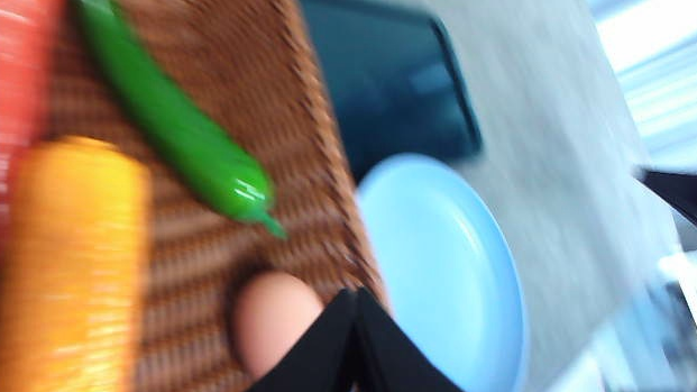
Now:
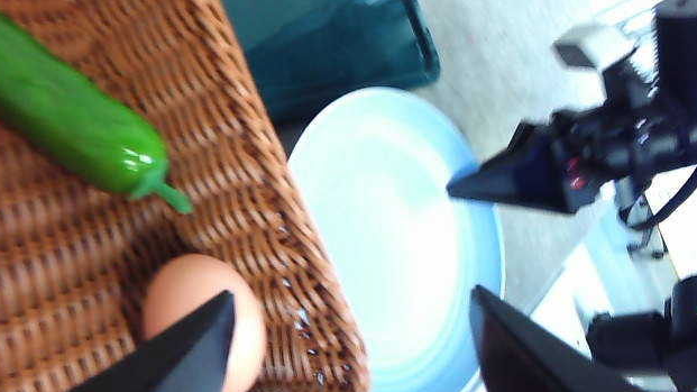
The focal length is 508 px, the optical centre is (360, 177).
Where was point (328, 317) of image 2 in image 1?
hidden
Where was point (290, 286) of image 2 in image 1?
hidden
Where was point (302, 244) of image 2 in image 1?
[364, 272]
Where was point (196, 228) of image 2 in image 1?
[278, 253]
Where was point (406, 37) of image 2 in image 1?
[455, 118]
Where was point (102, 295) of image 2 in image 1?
[202, 297]
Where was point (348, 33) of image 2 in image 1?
[406, 110]
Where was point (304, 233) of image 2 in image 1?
[367, 262]
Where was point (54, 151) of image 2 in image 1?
[188, 178]
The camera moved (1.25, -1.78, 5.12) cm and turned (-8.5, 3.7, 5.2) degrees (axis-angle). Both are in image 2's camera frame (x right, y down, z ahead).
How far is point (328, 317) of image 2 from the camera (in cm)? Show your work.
Match in image 1: hidden, so can't triangulate
Estimated depth ≈ 22.6 cm
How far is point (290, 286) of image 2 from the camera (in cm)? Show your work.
Match in image 1: hidden, so can't triangulate
Estimated depth ≈ 22.6 cm
